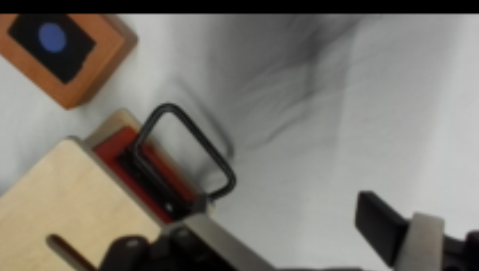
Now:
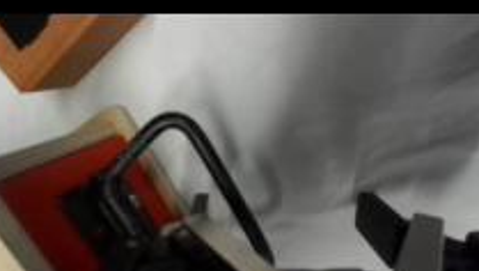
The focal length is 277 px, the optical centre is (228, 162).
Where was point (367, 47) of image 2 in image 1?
[260, 50]
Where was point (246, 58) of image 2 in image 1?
[197, 66]
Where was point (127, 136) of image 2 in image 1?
[133, 125]
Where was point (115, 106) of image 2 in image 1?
[121, 108]
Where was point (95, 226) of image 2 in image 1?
[135, 172]
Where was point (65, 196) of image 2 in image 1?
[117, 158]
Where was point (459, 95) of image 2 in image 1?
[310, 68]
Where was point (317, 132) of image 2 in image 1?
[245, 101]
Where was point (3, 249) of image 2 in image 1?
[107, 176]
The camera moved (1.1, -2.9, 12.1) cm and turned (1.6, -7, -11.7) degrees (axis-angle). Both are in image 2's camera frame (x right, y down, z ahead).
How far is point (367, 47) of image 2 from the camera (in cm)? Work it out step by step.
In image 1: (260, 50)
Lens distortion: small
Corrected for the turn = (260, 50) rotated by (-1.6, 7, 11.7) degrees = (316, 68)
Parallax in x = 316 - 367 = -51 px
Pixels from centre = 316 - 228 = 88 px
Depth = (focal length * move right - pixels from centre * move ahead) / parallax = (277 * 1.1 - 88 * 12.1) / (-51) = (304.7 - 1064.8) / (-51) = -760.1 / (-51) = 14.9 cm
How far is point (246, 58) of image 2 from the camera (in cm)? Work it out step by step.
In image 1: (197, 66)
Lens distortion: small
Corrected for the turn = (197, 66) rotated by (-1.6, 7, 11.7) degrees = (250, 74)
Parallax in y = 74 - 58 = 16 px
Pixels from centre = 74 - 162 = -88 px
Depth = (focal length * move down - pixels from centre * move ahead) / parallax = (277 * (-2.9) - (-88) * 12.1) / 16 = (-803.3 - (-1064.8)) / 16 = 261.5 / 16 = 16.3 cm
